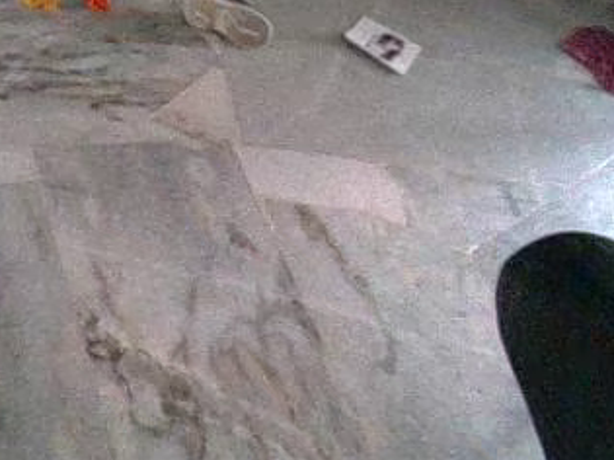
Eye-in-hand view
Input: quick check: the spot at (16, 211) or the spot at (166, 0) closer to cam?
Output: the spot at (16, 211)
Input: I want to know how far the spot at (480, 213) is from the camera. (in centimetres) A rough figure will do.
Output: 130 centimeters
Input: What's the z-distance of the spot at (186, 234) from the camera, in centimetres? A rough figure will do.
Output: 103 centimeters
Input: Quick one: depth of the spot at (125, 279), in centimetres? A rough figure will do.
Output: 95 centimeters
